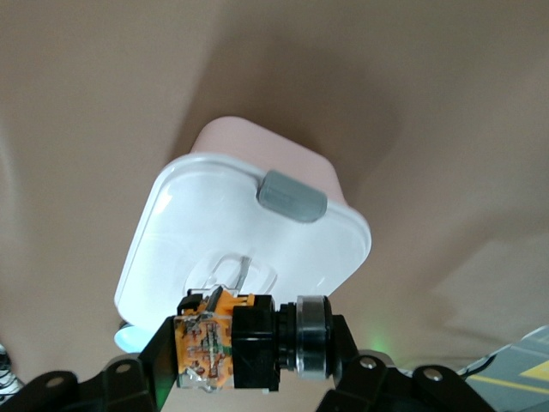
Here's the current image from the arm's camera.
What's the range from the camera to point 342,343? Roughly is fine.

Approx. 13 centimetres.

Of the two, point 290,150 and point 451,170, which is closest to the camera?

Point 290,150.

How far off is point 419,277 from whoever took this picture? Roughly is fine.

Approx. 63 centimetres.

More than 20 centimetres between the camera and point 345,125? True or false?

True.

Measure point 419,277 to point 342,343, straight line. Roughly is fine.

Approx. 57 centimetres.

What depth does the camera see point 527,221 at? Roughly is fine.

Approx. 53 centimetres.

